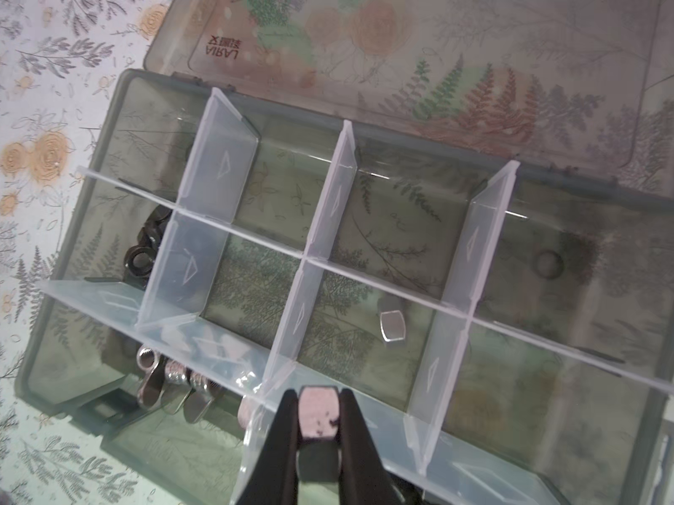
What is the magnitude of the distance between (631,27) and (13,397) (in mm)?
493

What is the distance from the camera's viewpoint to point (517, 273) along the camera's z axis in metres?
0.169

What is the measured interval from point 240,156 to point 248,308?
0.311ft

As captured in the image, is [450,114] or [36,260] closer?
[450,114]

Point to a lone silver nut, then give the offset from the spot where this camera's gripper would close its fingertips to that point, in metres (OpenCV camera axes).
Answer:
(391,325), offset (0.035, -0.012, 0.056)

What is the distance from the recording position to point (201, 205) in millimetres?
156

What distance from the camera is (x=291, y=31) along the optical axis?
0.202m

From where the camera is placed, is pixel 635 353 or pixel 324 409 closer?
pixel 324 409

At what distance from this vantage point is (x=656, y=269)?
16.1 cm

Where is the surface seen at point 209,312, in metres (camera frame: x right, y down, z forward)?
(-0.089, 0.039, 0.194)

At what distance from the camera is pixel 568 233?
0.546ft

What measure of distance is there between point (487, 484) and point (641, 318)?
11.7 cm

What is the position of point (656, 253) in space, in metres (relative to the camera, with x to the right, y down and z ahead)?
(0.169, 0.000, 0.161)

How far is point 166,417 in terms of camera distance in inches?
7.12

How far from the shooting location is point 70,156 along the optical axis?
0.226 m

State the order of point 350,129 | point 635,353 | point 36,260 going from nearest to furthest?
point 350,129 → point 635,353 → point 36,260

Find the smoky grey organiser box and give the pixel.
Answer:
[50,349]

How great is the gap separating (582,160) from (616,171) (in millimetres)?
17

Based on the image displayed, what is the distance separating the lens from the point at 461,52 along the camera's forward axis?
0.603 feet
